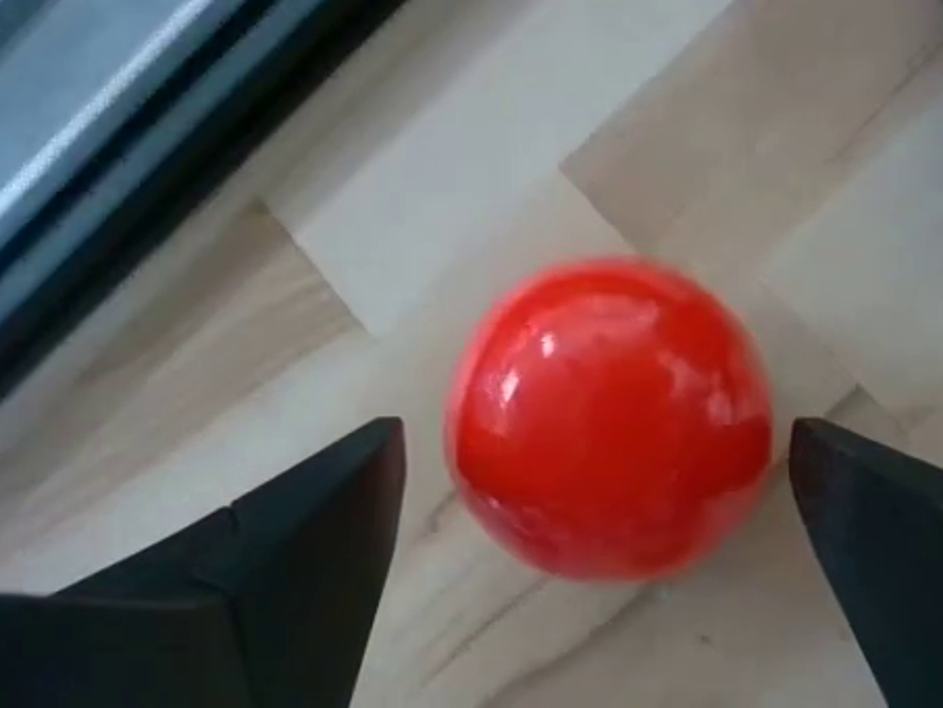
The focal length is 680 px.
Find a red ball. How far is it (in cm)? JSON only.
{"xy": [608, 419], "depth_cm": 10.3}
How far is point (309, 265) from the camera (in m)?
0.155
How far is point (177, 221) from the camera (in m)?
0.161
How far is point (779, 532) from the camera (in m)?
0.133
